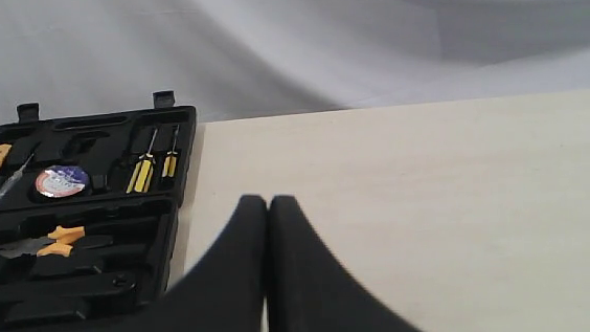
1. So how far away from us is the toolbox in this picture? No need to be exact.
46 cm
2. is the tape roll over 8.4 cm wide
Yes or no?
No
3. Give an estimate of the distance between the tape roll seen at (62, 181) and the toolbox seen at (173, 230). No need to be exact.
15 cm
